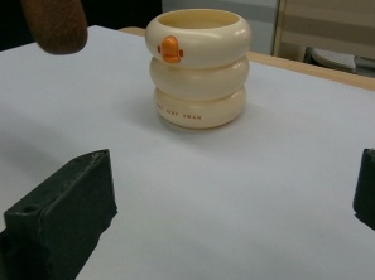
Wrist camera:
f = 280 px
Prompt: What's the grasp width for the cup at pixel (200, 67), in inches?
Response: 3.8 inches.

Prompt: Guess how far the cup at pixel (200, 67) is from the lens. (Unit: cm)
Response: 24.3 centimetres.

